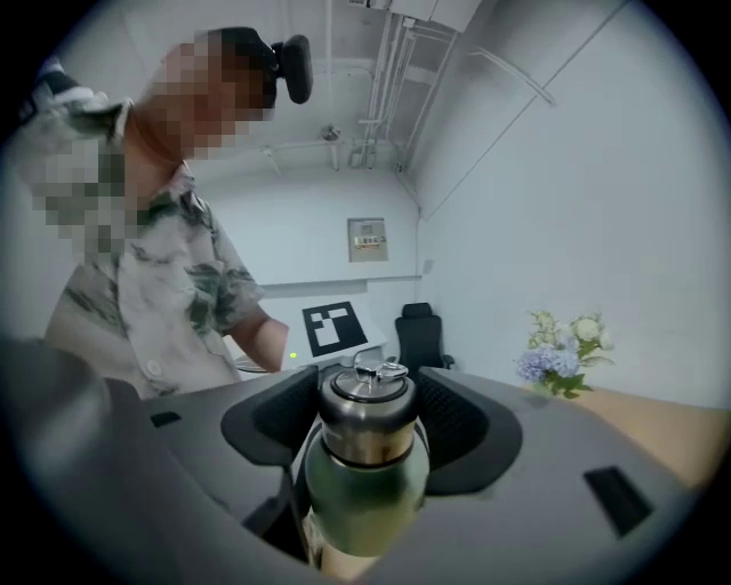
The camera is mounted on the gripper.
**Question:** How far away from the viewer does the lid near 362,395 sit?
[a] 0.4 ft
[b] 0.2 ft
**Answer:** [b]

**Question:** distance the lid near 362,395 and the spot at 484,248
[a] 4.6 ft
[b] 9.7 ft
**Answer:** [a]

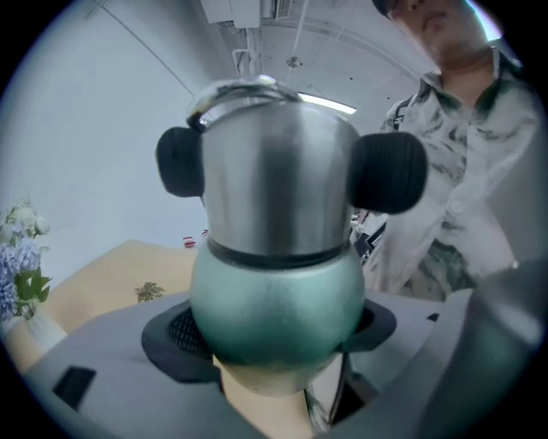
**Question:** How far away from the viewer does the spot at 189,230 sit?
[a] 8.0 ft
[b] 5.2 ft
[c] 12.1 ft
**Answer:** [b]

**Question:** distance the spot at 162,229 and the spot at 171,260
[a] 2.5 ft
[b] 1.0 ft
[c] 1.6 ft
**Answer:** [a]

